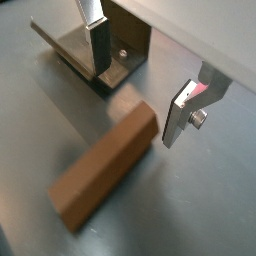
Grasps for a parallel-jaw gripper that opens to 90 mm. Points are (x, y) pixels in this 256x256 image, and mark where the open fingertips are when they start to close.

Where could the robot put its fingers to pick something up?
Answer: [[89, 135], [142, 204]]

